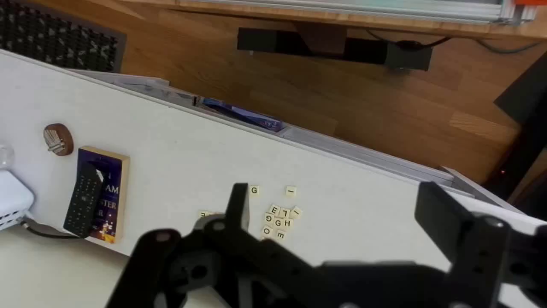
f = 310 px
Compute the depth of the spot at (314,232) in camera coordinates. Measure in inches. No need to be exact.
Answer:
Maybe 24 in.
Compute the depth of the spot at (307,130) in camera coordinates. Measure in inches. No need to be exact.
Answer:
Maybe 45 in.
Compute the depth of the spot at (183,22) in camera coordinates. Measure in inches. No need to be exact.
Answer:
Maybe 49 in.
